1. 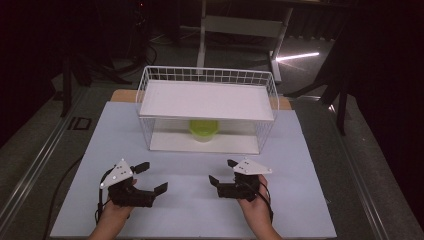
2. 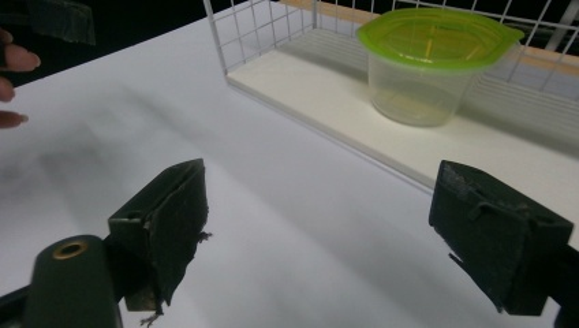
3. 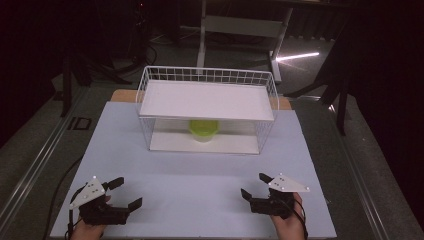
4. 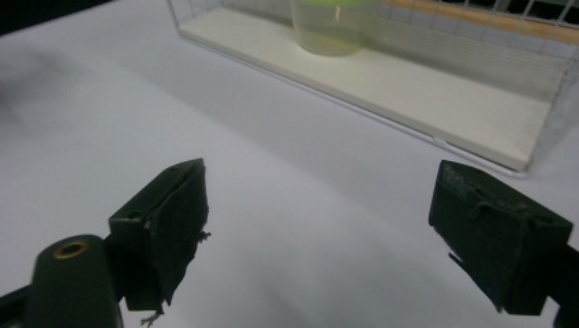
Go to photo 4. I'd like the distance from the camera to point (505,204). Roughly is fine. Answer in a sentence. Its depth is about 7cm.
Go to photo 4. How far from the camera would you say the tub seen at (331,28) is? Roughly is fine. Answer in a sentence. Its depth is about 28cm.
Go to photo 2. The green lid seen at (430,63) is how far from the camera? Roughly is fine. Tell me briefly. 19cm, roughly.
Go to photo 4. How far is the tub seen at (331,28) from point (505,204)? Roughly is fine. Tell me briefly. Looks like 25cm.
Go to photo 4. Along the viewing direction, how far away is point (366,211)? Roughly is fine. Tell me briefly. Roughly 19cm.
